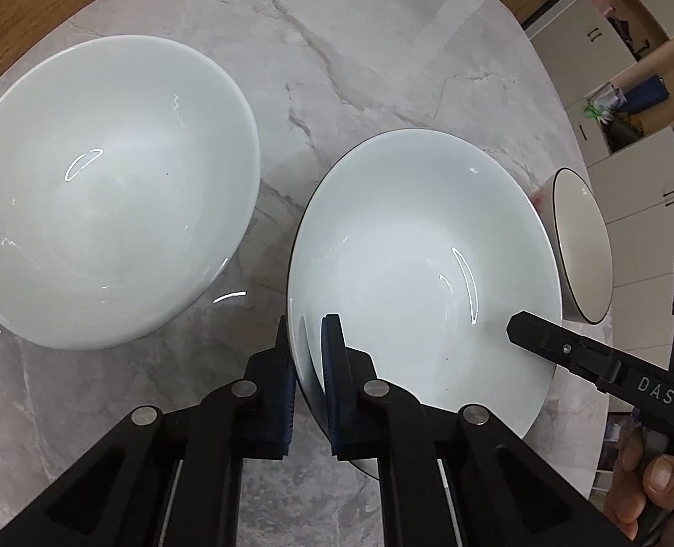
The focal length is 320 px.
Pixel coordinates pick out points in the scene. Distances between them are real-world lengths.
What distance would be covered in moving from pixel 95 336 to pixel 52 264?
55 mm

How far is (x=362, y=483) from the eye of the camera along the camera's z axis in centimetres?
15.0

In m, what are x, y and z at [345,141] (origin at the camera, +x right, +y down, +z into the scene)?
(0.006, -0.079, 0.181)

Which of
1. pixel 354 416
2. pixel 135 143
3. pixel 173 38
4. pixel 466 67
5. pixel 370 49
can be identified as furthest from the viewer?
pixel 466 67

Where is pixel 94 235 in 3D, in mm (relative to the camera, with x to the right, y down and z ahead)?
(-104, -14, 109)

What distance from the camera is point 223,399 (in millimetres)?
70

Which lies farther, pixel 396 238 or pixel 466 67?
pixel 466 67

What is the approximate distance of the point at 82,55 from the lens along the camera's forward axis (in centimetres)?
7.4

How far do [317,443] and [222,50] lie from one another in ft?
0.78

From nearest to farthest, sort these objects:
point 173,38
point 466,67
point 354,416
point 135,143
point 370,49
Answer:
point 354,416
point 135,143
point 173,38
point 370,49
point 466,67

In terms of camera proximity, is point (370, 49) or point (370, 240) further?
point (370, 49)

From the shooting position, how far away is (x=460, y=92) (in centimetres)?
24.2

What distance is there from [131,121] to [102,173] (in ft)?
0.09

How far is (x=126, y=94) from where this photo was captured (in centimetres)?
9.7

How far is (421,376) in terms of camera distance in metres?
0.15

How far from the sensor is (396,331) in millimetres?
149

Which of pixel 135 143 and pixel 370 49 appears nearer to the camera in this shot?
pixel 135 143

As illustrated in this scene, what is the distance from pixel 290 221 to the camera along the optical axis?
0.524ft

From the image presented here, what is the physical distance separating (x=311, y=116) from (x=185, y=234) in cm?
10.3

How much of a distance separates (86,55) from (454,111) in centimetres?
25.6

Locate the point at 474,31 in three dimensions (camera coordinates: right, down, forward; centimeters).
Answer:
(18.5, -30.0, 29.6)

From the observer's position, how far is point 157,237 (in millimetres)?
126

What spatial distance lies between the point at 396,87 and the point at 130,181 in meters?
0.19
